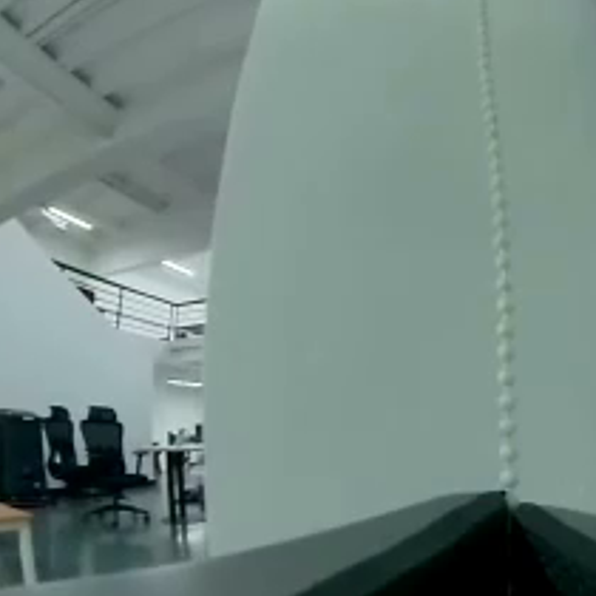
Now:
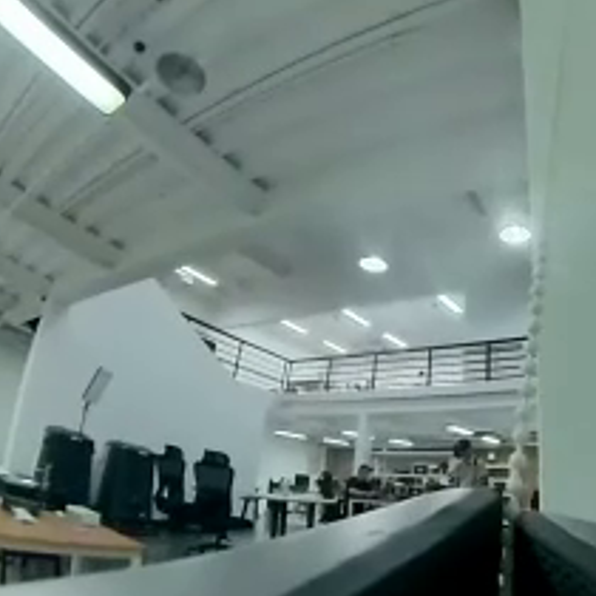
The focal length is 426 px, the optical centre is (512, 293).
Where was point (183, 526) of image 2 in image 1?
[80, 491]
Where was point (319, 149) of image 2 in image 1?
[175, 57]
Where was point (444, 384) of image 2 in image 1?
hidden
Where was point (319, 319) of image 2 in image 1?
[202, 256]
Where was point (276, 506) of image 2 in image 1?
[176, 459]
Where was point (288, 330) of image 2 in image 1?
[170, 272]
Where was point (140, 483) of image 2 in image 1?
[30, 452]
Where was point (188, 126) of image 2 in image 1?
[33, 40]
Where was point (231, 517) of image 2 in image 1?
[126, 475]
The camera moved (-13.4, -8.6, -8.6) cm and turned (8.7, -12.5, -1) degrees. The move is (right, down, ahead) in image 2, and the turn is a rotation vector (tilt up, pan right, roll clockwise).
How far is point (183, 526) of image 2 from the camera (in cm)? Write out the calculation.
In image 1: (80, 491)
Lens distortion: too large to triangulate
Estimated depth ≈ 326.2 cm
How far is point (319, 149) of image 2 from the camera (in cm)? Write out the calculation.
In image 1: (175, 57)
Lens distortion: too large to triangulate
Estimated depth ≈ 189.6 cm
